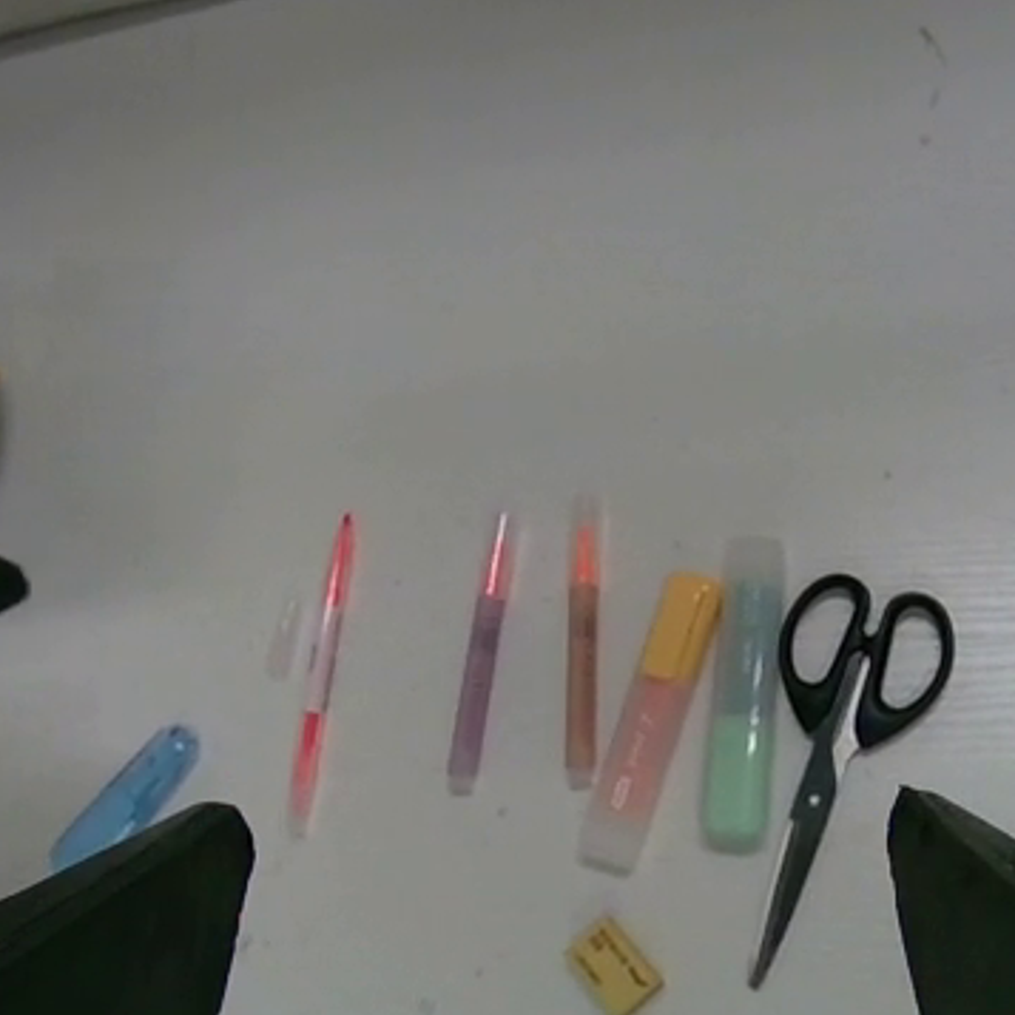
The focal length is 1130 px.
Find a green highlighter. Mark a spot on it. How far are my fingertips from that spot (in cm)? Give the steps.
Where the fingertips would meet: pixel (566, 821), depth: about 14.9 cm
Green highlighter: pixel (743, 732), depth: about 42.2 cm
Ahead = object depth - fingertip depth = 42.2 - 14.9 = 27.3 cm
Right of the fingertips: about 5.7 cm
Down from the fingertips: about 0.2 cm
Distance = sqrt(ahead^2 + right^2 + down^2) = sqrt(27.3^2 + 5.7^2 + 0.2^2) = 27.9 cm
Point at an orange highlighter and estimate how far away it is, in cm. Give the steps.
Location: (646, 737)
Edge pixels: (601, 868), (701, 575)
Span in the image = sqrt((701 - 601)^2 + (868 - 575)^2) = 310 px
Physical span: about 12.1 cm
Distance from the camera = focal length * physical span / span in the image = 1130 * 12.1 / 310 = 44.1 cm
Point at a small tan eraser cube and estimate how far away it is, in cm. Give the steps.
Location: (609, 965)
Edge pixels: (581, 933), (640, 1002)
Span in the image = sqrt((640 - 581)^2 + (1002 - 933)^2) = 91 px
Physical span: about 3.3 cm
Distance from the camera = focal length * physical span / span in the image = 1130 * 3.3 / 91 = 41.0 cm
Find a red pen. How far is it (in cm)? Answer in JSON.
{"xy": [319, 683], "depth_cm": 49.3}
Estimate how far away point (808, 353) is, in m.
0.467
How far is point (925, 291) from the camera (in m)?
0.459
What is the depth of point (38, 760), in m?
0.529
